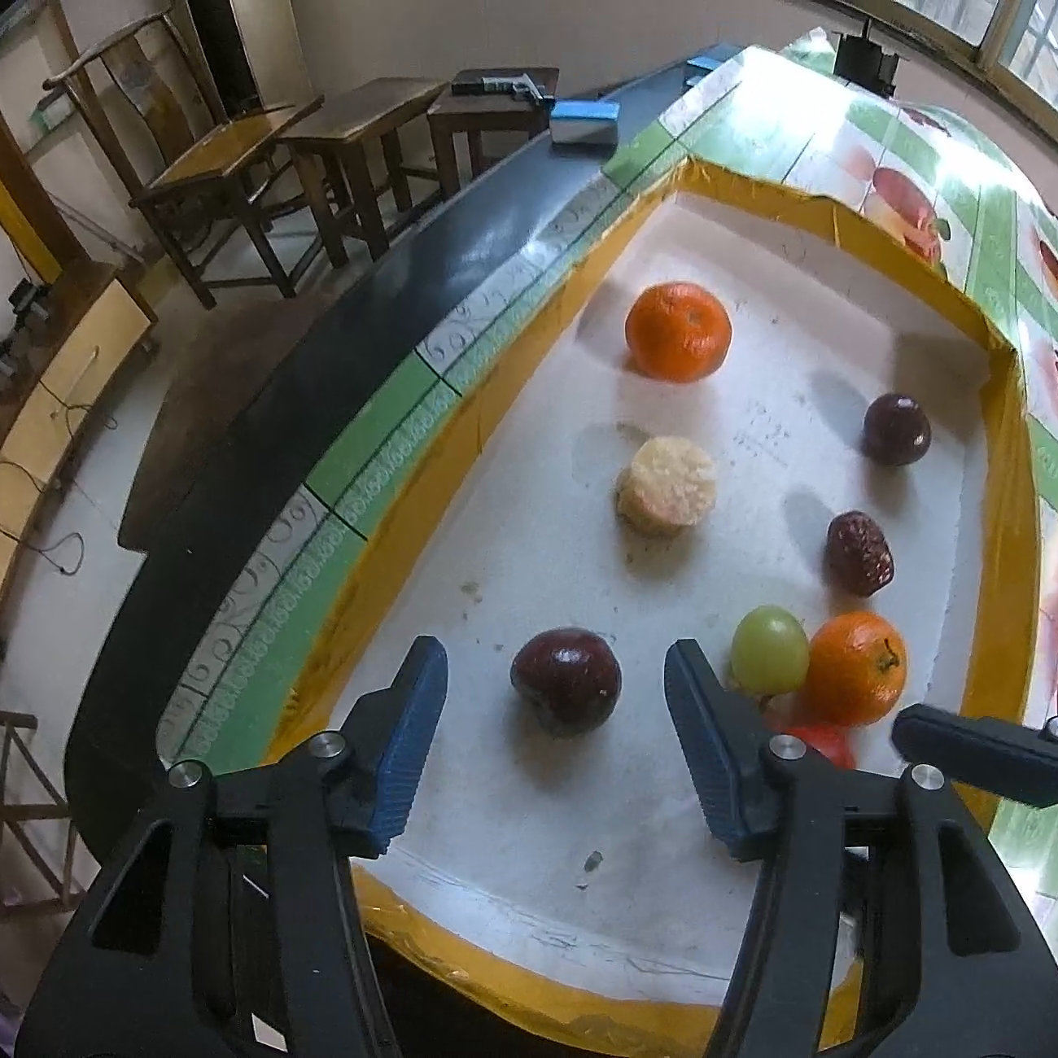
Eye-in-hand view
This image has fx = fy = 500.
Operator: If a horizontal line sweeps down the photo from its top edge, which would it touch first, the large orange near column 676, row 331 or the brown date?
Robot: the large orange
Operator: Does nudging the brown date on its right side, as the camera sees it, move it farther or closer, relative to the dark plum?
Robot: closer
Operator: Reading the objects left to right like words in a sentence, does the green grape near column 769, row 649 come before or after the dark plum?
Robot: after
